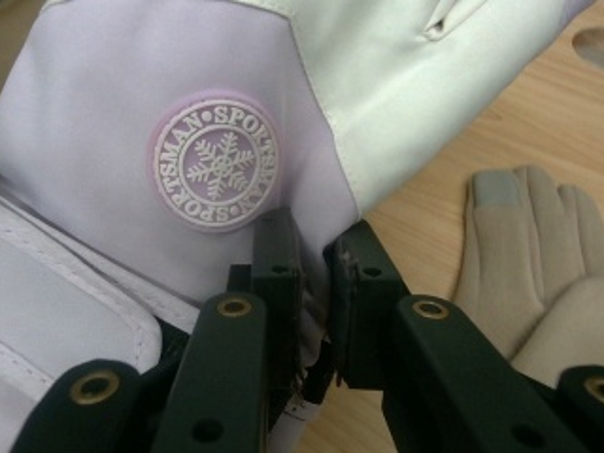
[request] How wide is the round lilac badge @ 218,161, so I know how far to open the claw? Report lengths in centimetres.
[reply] 2.8cm wide.
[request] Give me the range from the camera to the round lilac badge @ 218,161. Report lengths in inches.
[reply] The camera is 3.8in from the round lilac badge @ 218,161.
